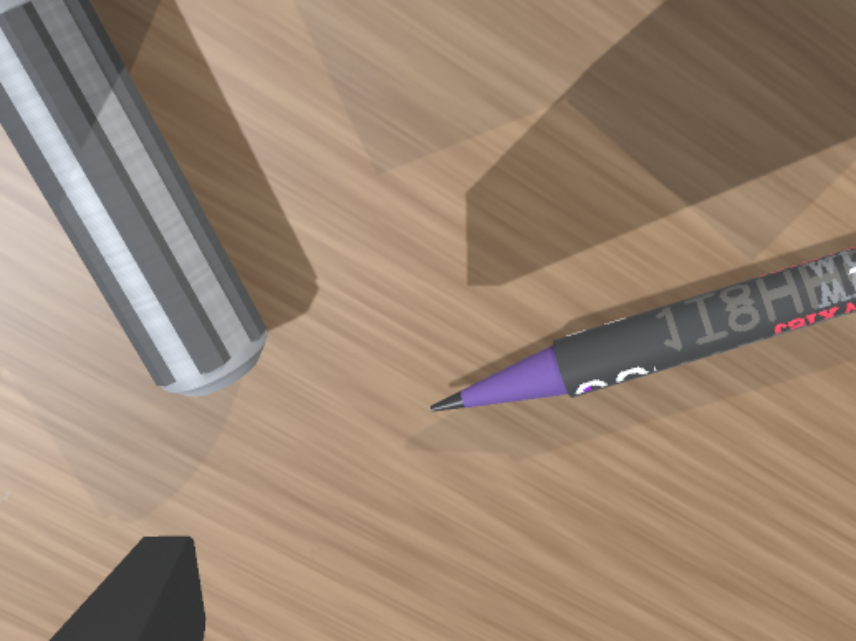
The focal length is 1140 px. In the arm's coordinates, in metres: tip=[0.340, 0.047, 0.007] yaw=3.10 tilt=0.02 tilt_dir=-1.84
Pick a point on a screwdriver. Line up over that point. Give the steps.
Screwdriver: pixel (83, 131)
Going straight down, the gripper lands at: (532, 377)
Error right in the image: about -0.067 m
Error up in the image: about 0.049 m
Image right, in the arm's axes = (cos(yaw), sin(yaw)) = (cos(3.10), sin(3.10)) = (-0.999, 0.042)
Image up, in the arm's axes = (-sin(yaw), cos(yaw)) = (-0.042, -0.999)
Move = error right * image right + error up * image up = -0.067 * (-0.999, 0.042) + 0.049 * (-0.042, -0.999) = (0.065, -0.052) m
New position = tip + move = (0.340, 0.047) + (0.065, -0.052) = (0.405, -0.005) m
Distance to move = sqrt(0.065^2 + (-0.052)^2) = 0.083 m
Lined up before moving (within 0.02 m)? 0.083 >= 0.02, so no
